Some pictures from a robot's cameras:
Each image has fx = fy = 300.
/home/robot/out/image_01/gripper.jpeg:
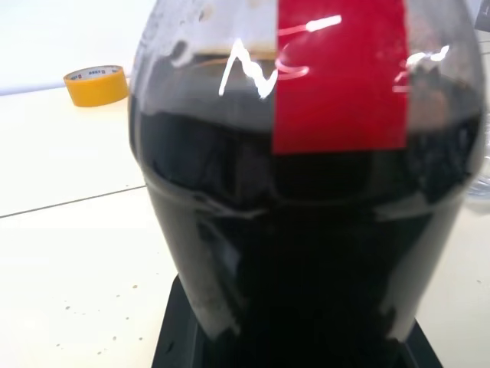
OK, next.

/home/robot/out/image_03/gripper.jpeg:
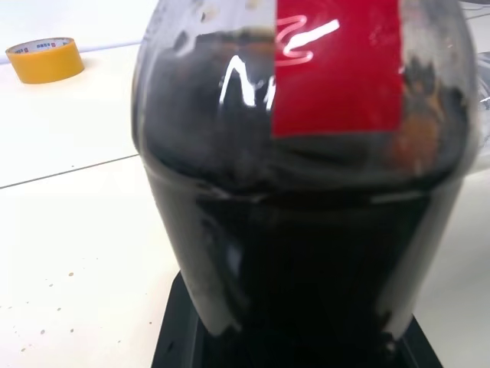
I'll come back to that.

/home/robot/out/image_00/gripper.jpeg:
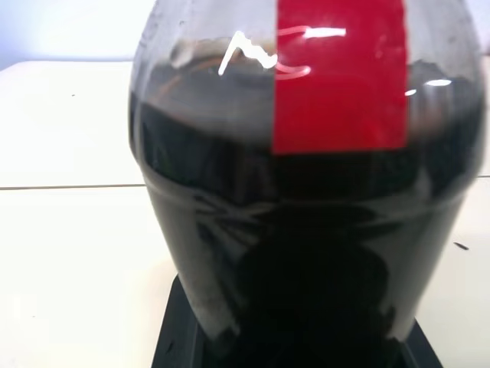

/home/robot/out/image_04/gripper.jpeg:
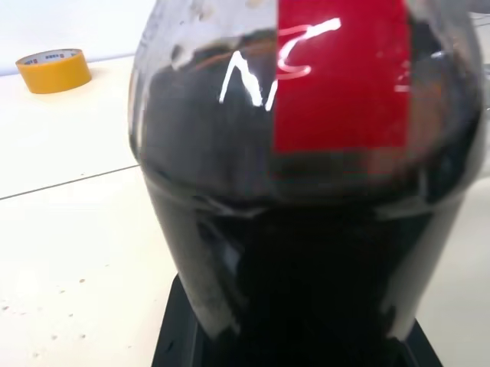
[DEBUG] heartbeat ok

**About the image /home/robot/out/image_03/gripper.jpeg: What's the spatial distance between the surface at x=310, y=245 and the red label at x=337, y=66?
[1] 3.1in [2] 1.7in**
1

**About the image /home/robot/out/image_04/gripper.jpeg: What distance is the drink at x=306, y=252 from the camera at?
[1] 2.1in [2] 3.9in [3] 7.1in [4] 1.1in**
2

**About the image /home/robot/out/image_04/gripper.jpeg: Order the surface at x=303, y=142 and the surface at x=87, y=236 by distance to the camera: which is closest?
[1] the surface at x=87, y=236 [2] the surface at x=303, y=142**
2

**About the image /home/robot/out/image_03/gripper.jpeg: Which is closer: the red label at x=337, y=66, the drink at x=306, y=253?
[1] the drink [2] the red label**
1

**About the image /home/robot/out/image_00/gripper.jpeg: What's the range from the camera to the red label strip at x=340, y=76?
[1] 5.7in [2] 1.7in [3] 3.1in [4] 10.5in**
1

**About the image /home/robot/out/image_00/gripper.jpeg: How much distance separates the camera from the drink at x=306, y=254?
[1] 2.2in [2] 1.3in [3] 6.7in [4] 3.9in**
4

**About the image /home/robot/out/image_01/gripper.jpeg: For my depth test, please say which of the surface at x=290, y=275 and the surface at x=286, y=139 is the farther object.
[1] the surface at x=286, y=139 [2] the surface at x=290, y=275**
1

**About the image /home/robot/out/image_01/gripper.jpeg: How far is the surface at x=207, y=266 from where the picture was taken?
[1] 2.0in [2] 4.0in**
2

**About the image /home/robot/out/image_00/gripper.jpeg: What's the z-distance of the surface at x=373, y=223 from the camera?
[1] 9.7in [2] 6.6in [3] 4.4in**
3

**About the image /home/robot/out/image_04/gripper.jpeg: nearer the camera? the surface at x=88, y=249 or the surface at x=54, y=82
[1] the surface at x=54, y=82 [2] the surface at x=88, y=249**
2

